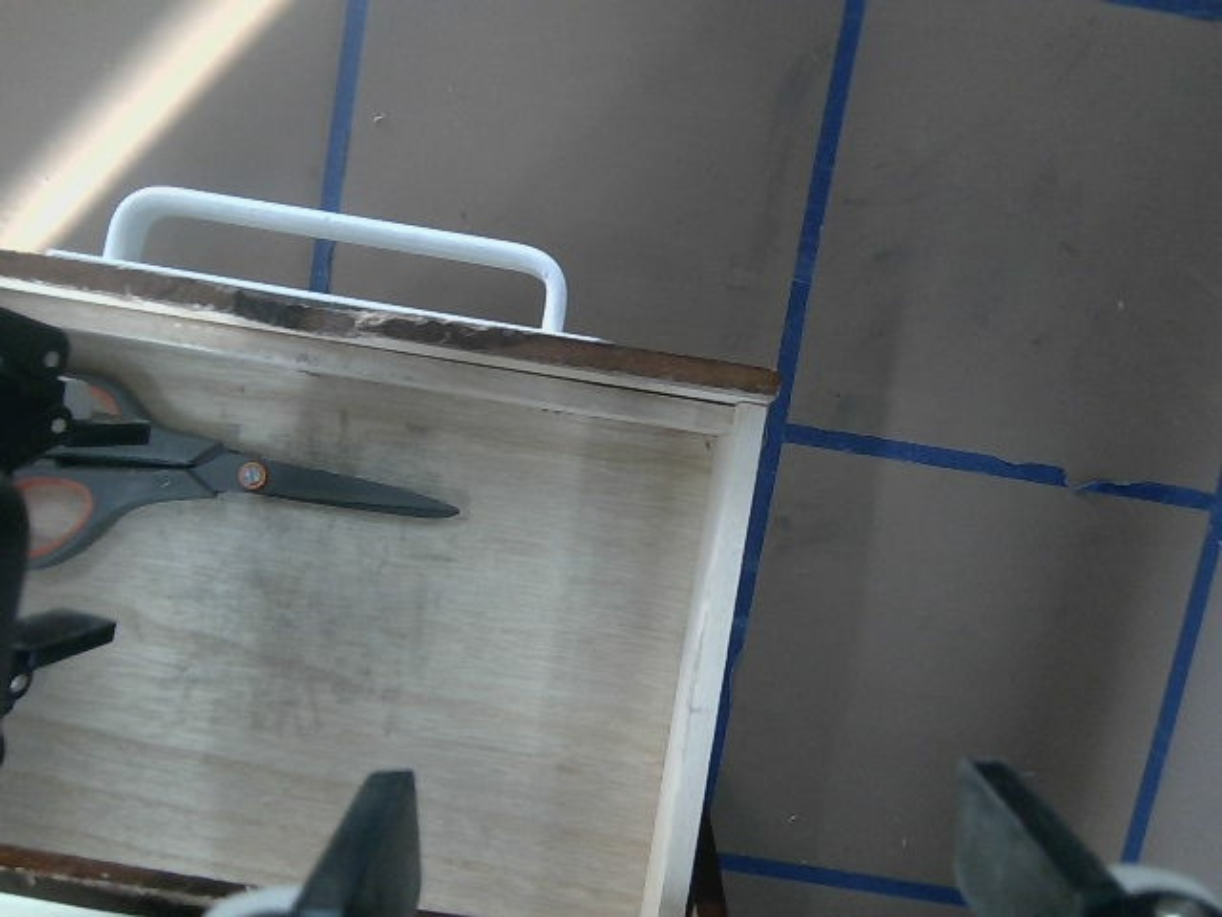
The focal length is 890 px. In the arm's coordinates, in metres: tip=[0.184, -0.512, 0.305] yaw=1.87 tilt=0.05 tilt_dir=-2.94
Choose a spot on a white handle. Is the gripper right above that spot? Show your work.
White handle: at (146, 205)
Going straight down, the gripper lands at: (647, 579)
Gap right in the image: about -0.176 m
Gap up in the image: about 0.143 m
Image right, in the arm's axes = (cos(yaw), sin(yaw)) = (cos(1.87), sin(1.87)) = (-0.295, 0.956)
Image up, in the arm's axes = (-sin(yaw), cos(yaw)) = (-0.956, -0.295)
Move = gap right * image right + gap up * image up = -0.176 * (-0.295, 0.956) + 0.143 * (-0.956, -0.295) = (-0.085, -0.210) m
New position = tip + move = (0.184, -0.512) + (-0.085, -0.210) = (0.099, -0.722) m
Length of the move = sqrt((-0.085)^2 + (-0.210)^2) = 0.227 m
Lined up (within 0.02 m)? 0.227 >= 0.02, so no
